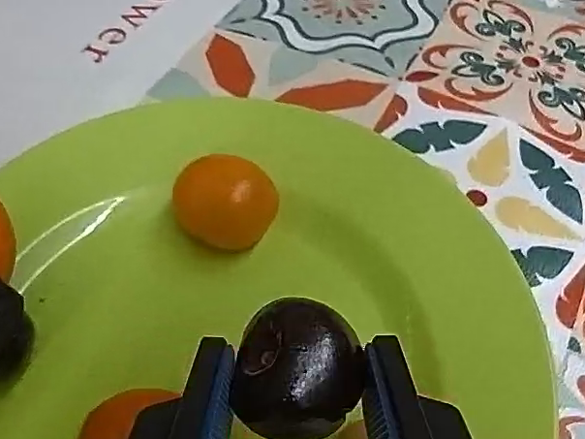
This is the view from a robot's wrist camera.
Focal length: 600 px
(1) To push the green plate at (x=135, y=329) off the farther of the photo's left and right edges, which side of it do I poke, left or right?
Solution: left
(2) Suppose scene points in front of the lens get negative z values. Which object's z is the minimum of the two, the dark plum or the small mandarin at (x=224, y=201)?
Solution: the small mandarin
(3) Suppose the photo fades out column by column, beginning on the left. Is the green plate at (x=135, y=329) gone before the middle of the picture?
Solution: yes
